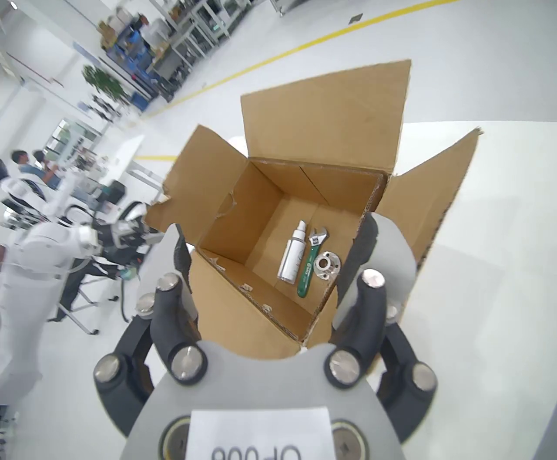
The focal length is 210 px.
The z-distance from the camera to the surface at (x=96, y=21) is 12.1 ft.
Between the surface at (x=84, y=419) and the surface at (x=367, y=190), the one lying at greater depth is the surface at (x=84, y=419).
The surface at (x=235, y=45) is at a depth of 11.5 ft.
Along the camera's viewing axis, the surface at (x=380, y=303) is 0.2 ft out.
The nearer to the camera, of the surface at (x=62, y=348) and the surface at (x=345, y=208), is the surface at (x=345, y=208).
